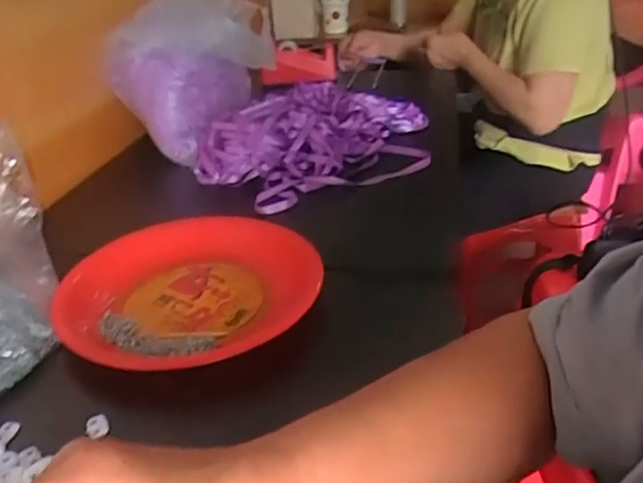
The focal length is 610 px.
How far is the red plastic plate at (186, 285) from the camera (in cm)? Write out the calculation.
Endpoints: (50, 319), (323, 264)
True size ≈ 25.3 cm
Apparent size = √((323 - 50)² + (319 - 264)²) = 278 px
Depth = focal length × true size / apparent size = 610 × 25.3 / 278 = 55.5 cm
